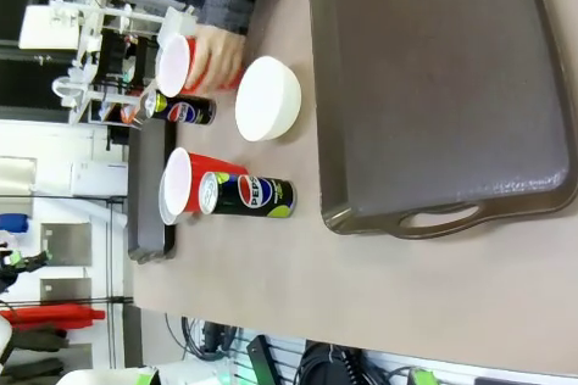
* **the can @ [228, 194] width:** 5 centimeters.
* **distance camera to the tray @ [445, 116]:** 37 centimeters.
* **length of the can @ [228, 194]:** 12 centimeters.
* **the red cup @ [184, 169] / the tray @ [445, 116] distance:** 37 centimeters.
